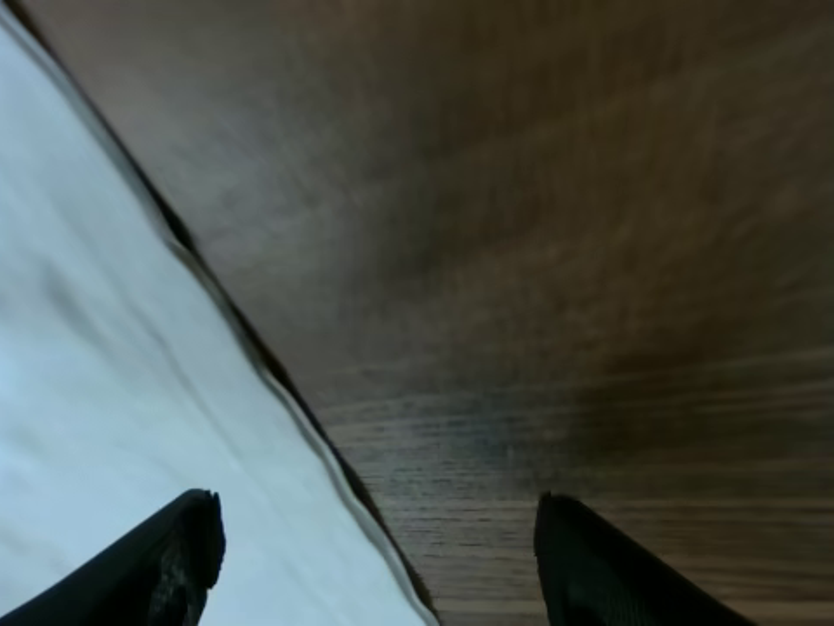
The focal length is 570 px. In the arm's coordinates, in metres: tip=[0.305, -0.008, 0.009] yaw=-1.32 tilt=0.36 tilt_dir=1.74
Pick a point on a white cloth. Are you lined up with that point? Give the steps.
White cloth: pixel (54, 393)
Spot straight below the gripper: (419, 438)
Offset right in the picture ≈ -0.107 m
Offset up in the picture ≈ -0.013 m, after correcting for the viewing angle (in raw pixels, the point is above the landing spot)
Picture right, in the arm's axes = (cos(yaw), sin(yaw)) = (cos(-1.32), sin(-1.32)) = (0.248, -0.969)
Picture up, in the arm's axes = (-sin(yaw), cos(yaw)) = (0.969, 0.248)
Move = offset right × picture right + offset up × picture up = -0.107 × (0.248, -0.969) + (-0.013) × (0.969, 0.248) = (-0.039, 0.100) m
New position = tip + move = (0.305, -0.008) + (-0.039, 0.100) = (0.266, 0.092) m
Distance to move = √((-0.039)² + 0.100²) = 0.107 m
Lined up (within 0.02 m)? 0.107 ≥ 0.02, so no
